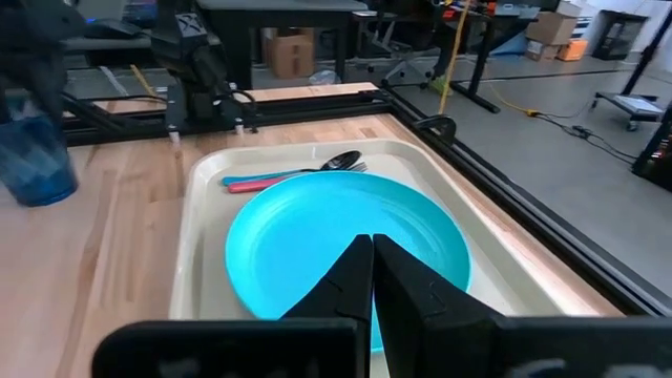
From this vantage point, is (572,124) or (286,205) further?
(572,124)

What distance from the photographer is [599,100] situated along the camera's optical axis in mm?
3411

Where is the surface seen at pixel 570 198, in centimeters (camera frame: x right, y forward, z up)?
(135.5, 201.0, -6.2)

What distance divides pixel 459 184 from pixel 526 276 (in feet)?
0.625

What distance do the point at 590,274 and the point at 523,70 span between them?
4.392 metres

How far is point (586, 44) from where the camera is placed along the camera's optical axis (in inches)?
174.65

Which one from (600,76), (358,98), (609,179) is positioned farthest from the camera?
(600,76)

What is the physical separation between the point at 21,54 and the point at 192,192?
20.3 cm

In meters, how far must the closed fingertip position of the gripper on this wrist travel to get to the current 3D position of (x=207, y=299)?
0.270

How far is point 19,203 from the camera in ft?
1.348

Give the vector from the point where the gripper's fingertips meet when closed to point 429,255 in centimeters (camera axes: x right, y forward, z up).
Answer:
(8.6, 26.9, -5.6)

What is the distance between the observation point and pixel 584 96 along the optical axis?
3483 mm

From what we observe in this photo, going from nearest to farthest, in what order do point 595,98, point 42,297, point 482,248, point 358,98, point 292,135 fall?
1. point 42,297
2. point 482,248
3. point 292,135
4. point 358,98
5. point 595,98

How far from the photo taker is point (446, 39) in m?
2.519

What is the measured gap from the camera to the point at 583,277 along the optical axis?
14.93 inches

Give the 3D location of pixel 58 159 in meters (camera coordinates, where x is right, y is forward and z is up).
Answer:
(-0.340, 0.402, 0.035)

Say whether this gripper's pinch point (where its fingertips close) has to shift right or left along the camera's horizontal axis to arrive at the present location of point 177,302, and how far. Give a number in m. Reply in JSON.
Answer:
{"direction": "left", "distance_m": 0.156}

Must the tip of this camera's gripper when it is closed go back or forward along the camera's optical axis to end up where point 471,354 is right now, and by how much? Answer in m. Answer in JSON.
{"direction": "back", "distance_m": 0.067}

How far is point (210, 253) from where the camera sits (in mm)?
370

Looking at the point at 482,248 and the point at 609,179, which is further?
the point at 609,179

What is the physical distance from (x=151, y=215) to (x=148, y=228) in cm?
2.4

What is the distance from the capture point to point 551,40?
431.3 centimetres

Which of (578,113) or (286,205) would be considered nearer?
(286,205)

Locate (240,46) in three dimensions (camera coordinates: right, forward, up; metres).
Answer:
(-0.264, 0.877, 0.367)

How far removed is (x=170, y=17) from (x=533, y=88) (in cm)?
391.7

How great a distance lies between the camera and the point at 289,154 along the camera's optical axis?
0.517 meters

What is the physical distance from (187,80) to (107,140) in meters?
0.158
